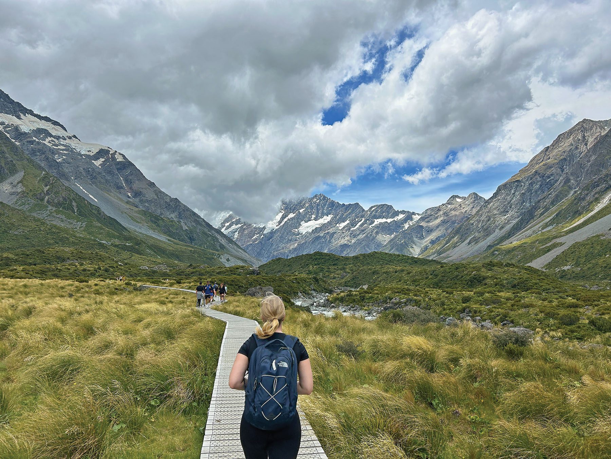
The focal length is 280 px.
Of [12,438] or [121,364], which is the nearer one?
[12,438]

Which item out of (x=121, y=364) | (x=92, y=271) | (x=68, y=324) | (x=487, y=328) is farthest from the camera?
(x=92, y=271)

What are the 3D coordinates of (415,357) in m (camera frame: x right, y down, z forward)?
(3.66, 4.28, 9.41)

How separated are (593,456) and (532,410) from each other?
1633 millimetres

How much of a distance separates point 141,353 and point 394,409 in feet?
22.8

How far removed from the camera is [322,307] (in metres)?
46.4

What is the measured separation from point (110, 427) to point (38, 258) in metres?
104

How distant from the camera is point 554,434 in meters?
4.78

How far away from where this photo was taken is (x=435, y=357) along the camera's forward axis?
9.35m

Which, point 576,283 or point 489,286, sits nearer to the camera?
point 489,286

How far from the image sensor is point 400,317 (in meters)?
20.9

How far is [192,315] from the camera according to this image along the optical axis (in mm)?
15555

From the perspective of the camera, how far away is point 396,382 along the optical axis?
7.75 meters

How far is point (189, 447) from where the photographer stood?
505 cm

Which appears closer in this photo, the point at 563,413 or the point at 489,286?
the point at 563,413

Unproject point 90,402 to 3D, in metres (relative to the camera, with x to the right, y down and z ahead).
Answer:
(-4.01, 3.23, 5.27)

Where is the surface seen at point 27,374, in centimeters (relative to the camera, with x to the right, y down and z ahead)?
(-692, 361, 702)

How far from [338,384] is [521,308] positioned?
2755 cm

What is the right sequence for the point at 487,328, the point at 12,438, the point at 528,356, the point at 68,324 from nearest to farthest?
1. the point at 12,438
2. the point at 528,356
3. the point at 68,324
4. the point at 487,328

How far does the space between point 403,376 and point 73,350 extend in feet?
31.0

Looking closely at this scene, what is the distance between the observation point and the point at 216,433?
203 inches

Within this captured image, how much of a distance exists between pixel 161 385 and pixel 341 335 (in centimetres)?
827

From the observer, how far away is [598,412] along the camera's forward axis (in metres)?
5.54
